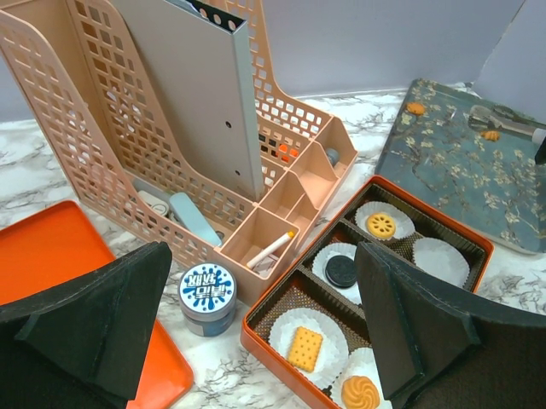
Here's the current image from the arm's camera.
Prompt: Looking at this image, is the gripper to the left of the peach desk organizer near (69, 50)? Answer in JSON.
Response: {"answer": false}

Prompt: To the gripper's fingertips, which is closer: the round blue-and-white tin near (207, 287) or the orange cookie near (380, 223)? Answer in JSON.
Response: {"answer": "round blue-and-white tin"}

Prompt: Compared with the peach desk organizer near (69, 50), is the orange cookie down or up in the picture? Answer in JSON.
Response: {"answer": "down"}

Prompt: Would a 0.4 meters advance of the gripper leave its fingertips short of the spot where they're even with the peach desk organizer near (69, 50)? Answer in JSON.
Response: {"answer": false}

